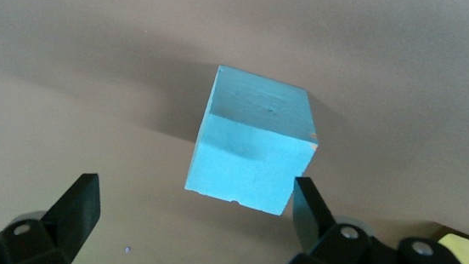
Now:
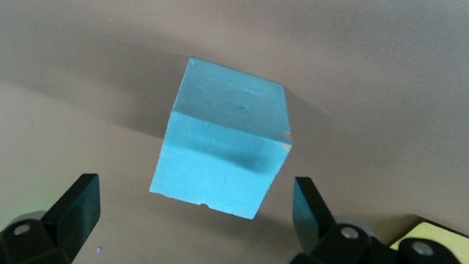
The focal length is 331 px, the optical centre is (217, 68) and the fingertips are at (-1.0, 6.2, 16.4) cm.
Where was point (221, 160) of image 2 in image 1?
[252, 159]
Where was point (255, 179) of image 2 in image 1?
[284, 177]
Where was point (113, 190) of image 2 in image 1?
[142, 189]
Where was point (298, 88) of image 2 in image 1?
[320, 93]
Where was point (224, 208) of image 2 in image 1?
[254, 204]
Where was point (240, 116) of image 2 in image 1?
[269, 118]
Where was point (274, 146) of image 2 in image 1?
[301, 146]
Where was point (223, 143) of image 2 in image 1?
[254, 143]
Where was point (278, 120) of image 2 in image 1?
[304, 122]
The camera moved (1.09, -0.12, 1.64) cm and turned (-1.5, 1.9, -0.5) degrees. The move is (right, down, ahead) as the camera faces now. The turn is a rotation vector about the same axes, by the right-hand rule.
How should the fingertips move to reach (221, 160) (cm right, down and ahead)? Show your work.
Same point in image 1: (252, 159)
Lens distortion: small
Without the rotation = (252, 159) rotated by (1.5, -1.9, 0.5) degrees = (240, 150)
Parallax in x = 240 - 221 = 19 px
Pixels from centre = 240 - 217 = 23 px
Depth = (focal length * move right - pixels from centre * move ahead) / parallax = (331 * 1.09 - 23 * 1.64) / 19 = (360.79 - 37.72) / 19 = 323.07 / 19 = 17.0 cm
Right of the camera = (x - centre x) * depth / focal length = (221 - 217) * 17.0 / 331 = 0.2 cm
Down from the camera = (y - centre y) * depth / focal length = (160 - 68) * 17.0 / 331 = 4.7 cm
Offset = (right, down, depth) - fingertips = (0.2, 4.7, 17.0) - (-1.0, 6.2, 16.4) = (1.2, -1.5, 0.6) cm
Would closing now pinch that exact spot? maybe
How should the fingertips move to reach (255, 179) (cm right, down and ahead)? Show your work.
Same point in image 1: (284, 177)
Lens distortion: small
Without the rotation = (284, 177) rotated by (1.5, -1.9, 0.5) degrees = (271, 167)
Parallax in x = 271 - 255 = 16 px
Pixels from centre = 271 - 217 = 54 px
Depth = (focal length * move right - pixels from centre * move ahead) / parallax = (331 * 1.09 - 54 * 1.64) / 16 = (360.79 - 88.56) / 16 = 272.23 / 16 = 17.0 cm
Right of the camera = (x - centre x) * depth / focal length = (255 - 217) * 17.0 / 331 = 2.0 cm
Down from the camera = (y - centre y) * depth / focal length = (179 - 68) * 17.0 / 331 = 5.7 cm
Offset = (right, down, depth) - fingertips = (2.0, 5.7, 17.0) - (-1.0, 6.2, 16.4) = (3.0, -0.5, 0.6) cm
Would closing now pinch that exact spot? maybe
